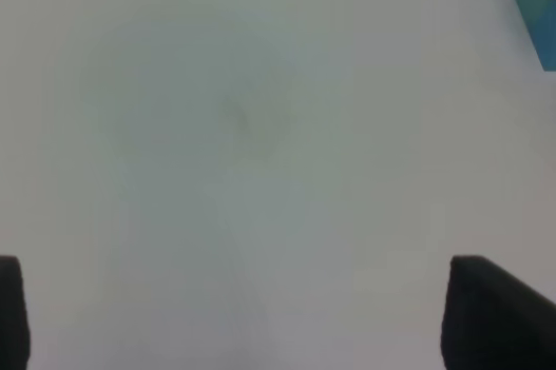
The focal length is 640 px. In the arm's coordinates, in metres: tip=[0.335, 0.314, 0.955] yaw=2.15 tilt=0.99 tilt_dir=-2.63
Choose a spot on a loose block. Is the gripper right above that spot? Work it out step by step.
Loose block: at (539, 7)
Where the gripper would land: below the image
Gap right in the image ≈ 0.254 m
Gap up in the image ≈ 0.287 m
Image right, in the arm's axes = (cos(yaw), sin(yaw)) = (cos(2.15), sin(2.15)) = (-0.547, 0.837)
Image up, in the arm's axes = (-sin(yaw), cos(yaw)) = (-0.837, -0.547)
Move = gap right × image right + gap up × image up = 0.254 × (-0.547, 0.837) + 0.287 × (-0.837, -0.547) = (-0.379, 0.056) m
Target = tip + move = (0.335, 0.314) + (-0.379, 0.056) = (-0.044, 0.370) m
Distance to move = √((-0.379)² + 0.056²) = 0.383 m
Lined up (within 0.02 m)? 0.383 ≥ 0.02, so no
